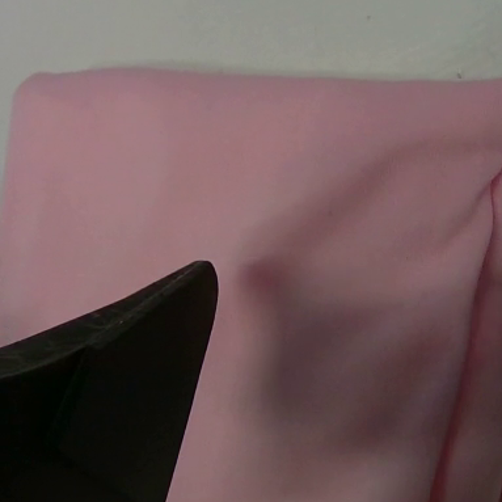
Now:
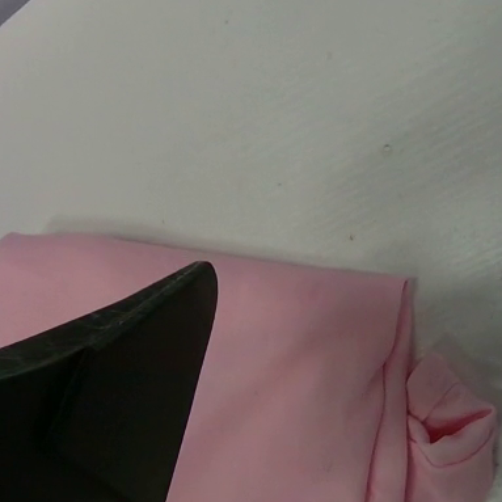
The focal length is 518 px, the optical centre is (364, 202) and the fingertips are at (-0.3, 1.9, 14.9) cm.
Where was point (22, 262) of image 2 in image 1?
[52, 106]
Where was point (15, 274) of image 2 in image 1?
[43, 120]
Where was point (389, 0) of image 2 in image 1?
out of view
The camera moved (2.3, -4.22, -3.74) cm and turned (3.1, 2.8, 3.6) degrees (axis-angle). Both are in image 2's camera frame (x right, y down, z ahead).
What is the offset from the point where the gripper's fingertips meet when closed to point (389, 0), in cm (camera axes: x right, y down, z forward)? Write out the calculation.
Match in image 1: out of view, so can't triangulate
Estimated depth: about 22.1 cm
Right of the camera = (x - centre x) * depth / focal length = (389 - 364) * 22.1 / 518 = 1.1 cm
Down from the camera = (y - centre y) * depth / focal length = (0 - 202) * 22.1 / 518 = -8.6 cm
Offset = (right, down, depth) - fingertips = (1.1, -8.6, 22.1) - (-0.3, 1.9, 14.9) = (1.4, -10.5, 7.2) cm
Between the fingers? no
